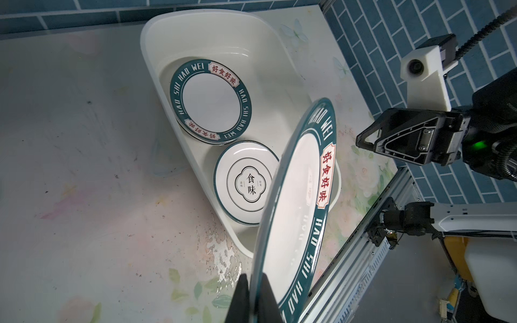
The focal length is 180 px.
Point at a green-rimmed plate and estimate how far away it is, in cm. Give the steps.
Position in the image: (210, 102)
Opposite edges: (195, 59), (226, 142)
Size in the image = sqrt((226 - 195)^2 + (142 - 59)^2) = 89 px
Physical size ≈ 18.3 cm
Distance from the camera = focal length * physical size / size in the image = 180 * 18.3 / 89 = 37.0 cm
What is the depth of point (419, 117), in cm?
23.3
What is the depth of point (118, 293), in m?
0.30
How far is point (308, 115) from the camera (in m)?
0.11
